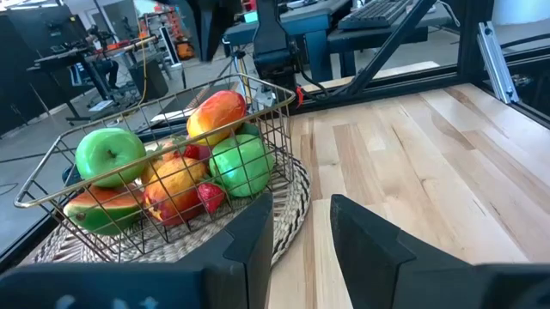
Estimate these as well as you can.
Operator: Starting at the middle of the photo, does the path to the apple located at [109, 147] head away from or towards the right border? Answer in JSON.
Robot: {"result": "away from"}
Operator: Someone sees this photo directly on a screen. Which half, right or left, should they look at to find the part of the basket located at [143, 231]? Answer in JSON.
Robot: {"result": "left"}
